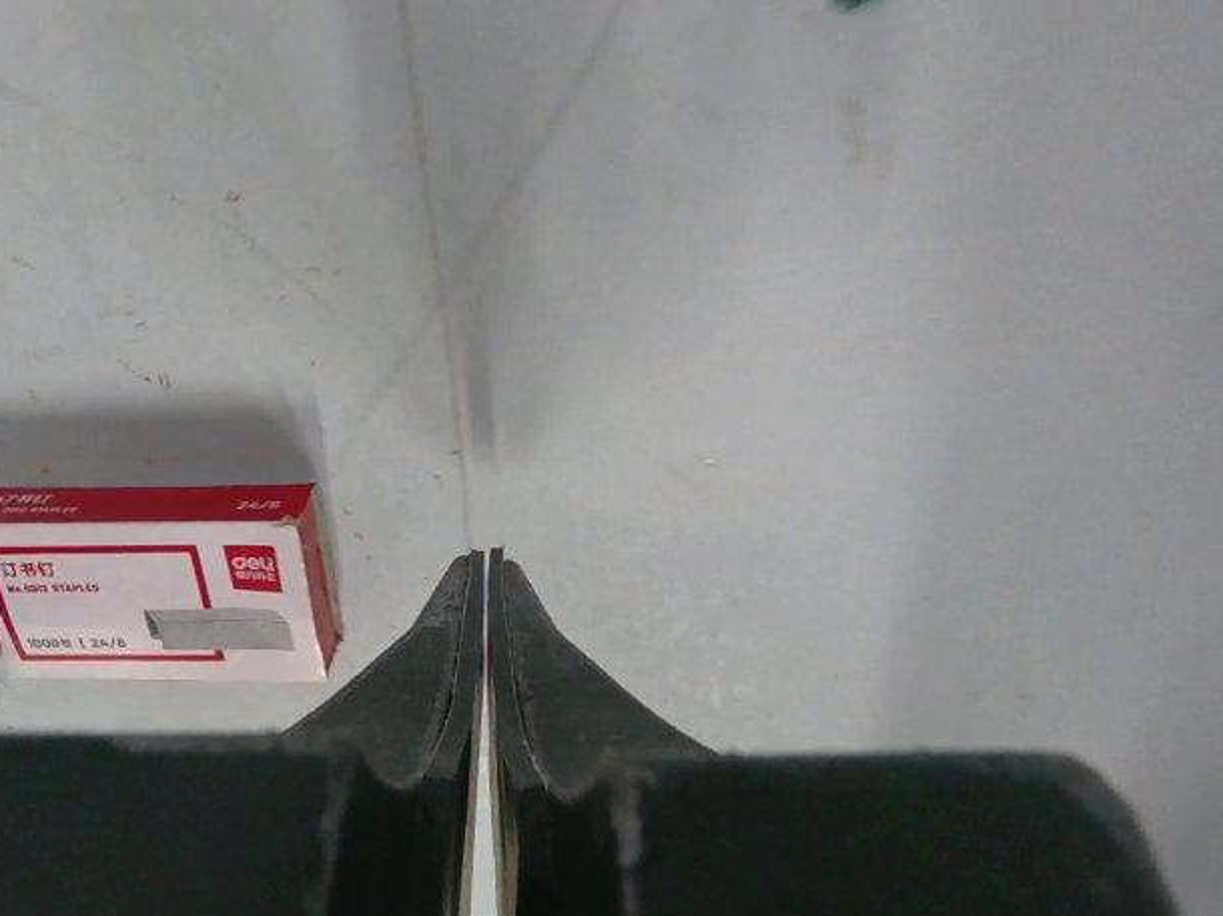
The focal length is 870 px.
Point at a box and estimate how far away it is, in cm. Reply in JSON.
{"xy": [139, 582], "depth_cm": 16.2}
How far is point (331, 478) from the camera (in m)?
0.17
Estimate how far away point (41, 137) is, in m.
0.14
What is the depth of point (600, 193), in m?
0.14
